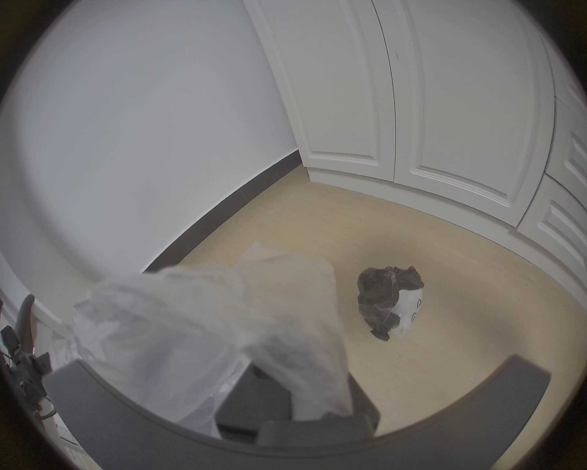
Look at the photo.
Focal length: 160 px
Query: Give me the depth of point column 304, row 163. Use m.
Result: Approximately 0.665 m.
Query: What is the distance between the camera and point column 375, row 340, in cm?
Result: Approximately 26.2 cm.
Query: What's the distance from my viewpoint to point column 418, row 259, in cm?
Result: Approximately 34.2 cm.
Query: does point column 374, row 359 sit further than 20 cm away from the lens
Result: Yep.
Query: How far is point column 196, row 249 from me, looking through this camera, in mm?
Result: Approximately 658 mm.
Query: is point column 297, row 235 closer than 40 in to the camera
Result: Yep.
